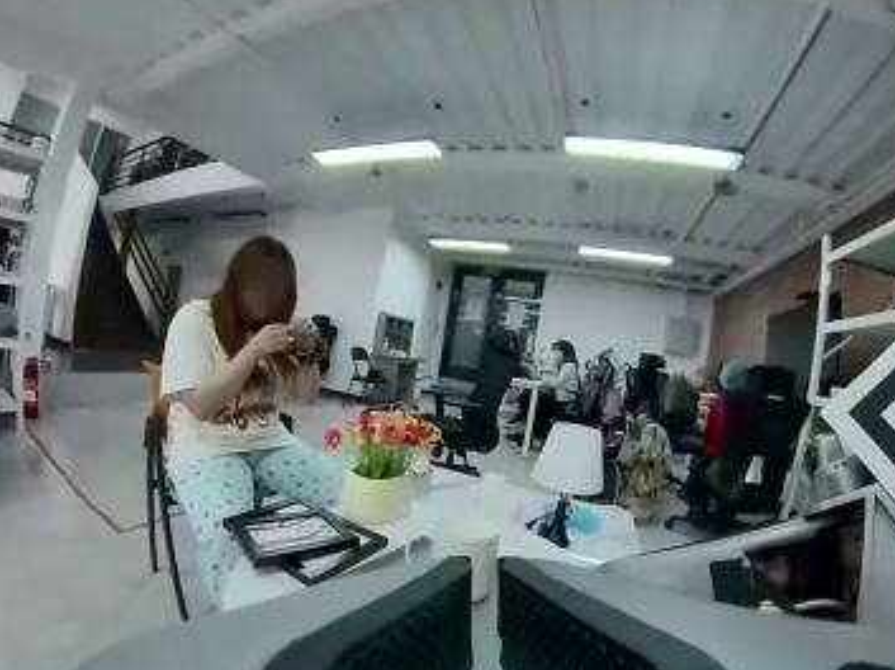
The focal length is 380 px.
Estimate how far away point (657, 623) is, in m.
0.063
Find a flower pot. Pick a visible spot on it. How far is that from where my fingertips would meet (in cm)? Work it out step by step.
Where the fingertips would meet: at (511, 549), depth ≈ 11.0 cm
Flower pot: at (368, 498), depth ≈ 58.9 cm
Ahead = object depth - fingertip depth = 58.9 - 11.0 = 47.9 cm
Right of the fingertips ≈ -19.6 cm
Down from the fingertips ≈ 14.9 cm
Distance = √(ahead² + right² + down²) = √(47.9² + (-19.6)² + 14.9²) = 53.9 cm
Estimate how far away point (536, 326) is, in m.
5.313
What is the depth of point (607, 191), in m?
3.750
